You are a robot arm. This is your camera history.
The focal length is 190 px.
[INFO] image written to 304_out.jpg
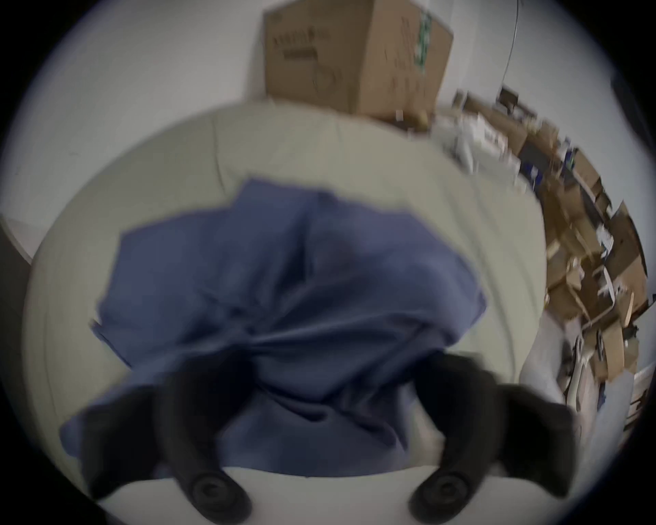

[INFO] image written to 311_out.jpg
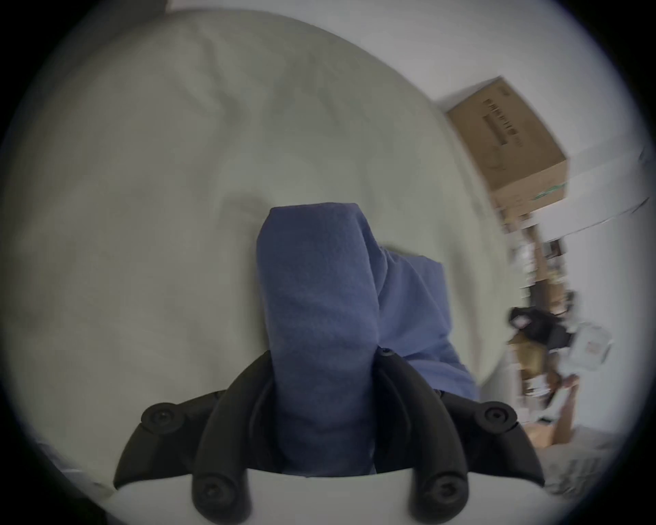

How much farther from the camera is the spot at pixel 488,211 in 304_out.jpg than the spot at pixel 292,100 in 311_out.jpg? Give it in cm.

7.8 cm

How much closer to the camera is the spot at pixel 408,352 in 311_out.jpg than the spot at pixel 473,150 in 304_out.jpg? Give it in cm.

19.3 cm

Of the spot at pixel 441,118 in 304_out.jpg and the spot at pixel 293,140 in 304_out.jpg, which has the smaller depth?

the spot at pixel 293,140 in 304_out.jpg

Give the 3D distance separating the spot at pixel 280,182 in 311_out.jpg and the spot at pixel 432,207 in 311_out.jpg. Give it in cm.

~22.4 cm

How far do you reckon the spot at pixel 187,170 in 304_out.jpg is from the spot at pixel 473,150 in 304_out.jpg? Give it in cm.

~64.7 cm

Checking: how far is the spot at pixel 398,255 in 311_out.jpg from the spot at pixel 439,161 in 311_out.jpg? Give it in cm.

~31.7 cm

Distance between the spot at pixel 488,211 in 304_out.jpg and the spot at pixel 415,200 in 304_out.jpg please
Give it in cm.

~15.5 cm

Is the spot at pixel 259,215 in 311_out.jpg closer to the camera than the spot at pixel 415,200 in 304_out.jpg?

yes

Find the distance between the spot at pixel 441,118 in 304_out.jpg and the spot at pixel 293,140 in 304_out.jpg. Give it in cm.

~44.2 cm

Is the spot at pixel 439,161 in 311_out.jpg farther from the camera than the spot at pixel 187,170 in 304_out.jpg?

yes

